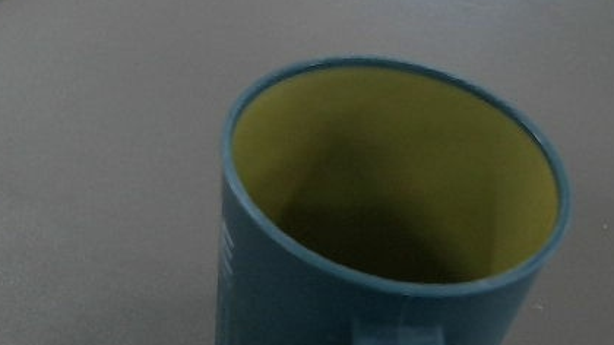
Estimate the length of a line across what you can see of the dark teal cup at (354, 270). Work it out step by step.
True span: about 6.9 cm
Edge pixels: (220, 266), (534, 276)
Span in the image = sqrt((534 - 220)^2 + (276 - 266)^2) = 314 px
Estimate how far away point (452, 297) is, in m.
0.128
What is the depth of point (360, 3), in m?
0.424
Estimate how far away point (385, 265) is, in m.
0.218
